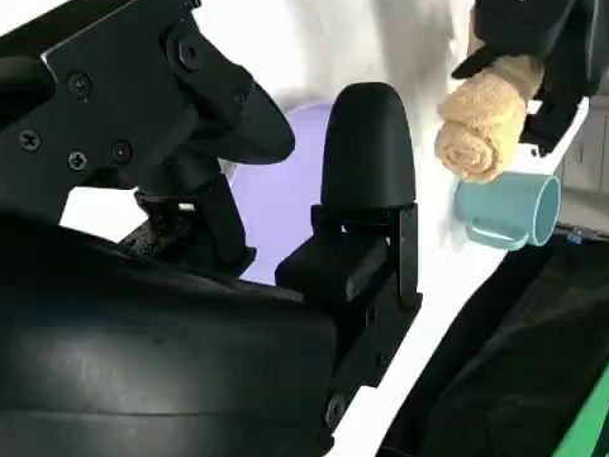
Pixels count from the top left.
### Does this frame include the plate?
yes

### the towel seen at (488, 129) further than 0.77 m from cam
no

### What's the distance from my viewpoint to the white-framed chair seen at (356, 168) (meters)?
I can't answer that: there isn't a white-framed chair in the photo.

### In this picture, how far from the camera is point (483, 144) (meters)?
Depth: 0.319 m.

